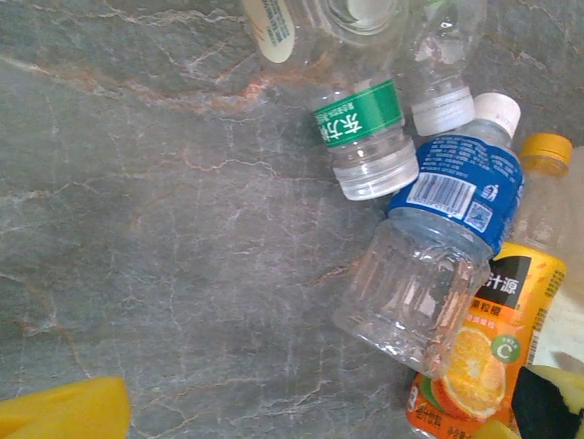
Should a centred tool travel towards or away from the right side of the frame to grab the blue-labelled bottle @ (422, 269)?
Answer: towards
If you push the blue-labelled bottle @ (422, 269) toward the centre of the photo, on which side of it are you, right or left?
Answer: right
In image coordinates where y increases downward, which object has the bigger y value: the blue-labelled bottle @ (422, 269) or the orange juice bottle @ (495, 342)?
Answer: the orange juice bottle
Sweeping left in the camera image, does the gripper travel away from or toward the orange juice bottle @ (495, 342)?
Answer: away from
